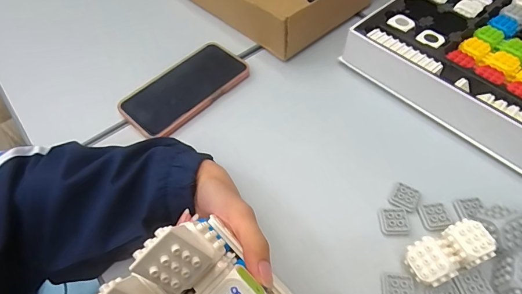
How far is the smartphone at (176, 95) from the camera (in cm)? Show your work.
Edge pixels: (132, 125), (237, 56)
Real span across the line of sight ≈ 16.6 cm
Span in the image = √((237 - 132)² + (125 - 56)²) = 126 px
Focal length ≈ 340 px
Depth = focal length × real span / span in the image = 340 × 16.6 / 126 = 44.8 cm
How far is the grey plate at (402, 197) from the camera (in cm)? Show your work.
Edge pixels: (391, 191), (418, 203)
Real span across the line of sight ≈ 3.1 cm
Span in the image = √((418 - 391)² + (203 - 191)²) = 30 px
Depth = focal length × real span / span in the image = 340 × 3.1 / 30 = 35.1 cm
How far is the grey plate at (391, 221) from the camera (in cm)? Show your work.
Edge pixels: (378, 219), (408, 219)
Real span across the line of sight ≈ 3.1 cm
Span in the image = 408 - 378 = 30 px
Depth = focal length × real span / span in the image = 340 × 3.1 / 30 = 35.1 cm
